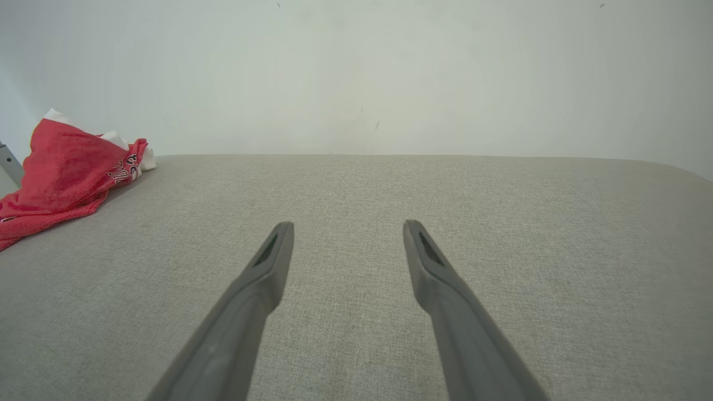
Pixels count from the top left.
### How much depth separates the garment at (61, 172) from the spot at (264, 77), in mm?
276 mm

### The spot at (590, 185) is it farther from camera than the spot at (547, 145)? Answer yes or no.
No

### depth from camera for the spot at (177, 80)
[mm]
664 mm

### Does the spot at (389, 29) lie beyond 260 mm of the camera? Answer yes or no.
Yes

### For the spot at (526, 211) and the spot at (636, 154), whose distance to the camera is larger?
The spot at (636, 154)

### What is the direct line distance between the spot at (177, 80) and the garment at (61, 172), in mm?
442 mm

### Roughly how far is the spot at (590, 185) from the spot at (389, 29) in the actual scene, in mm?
433 mm

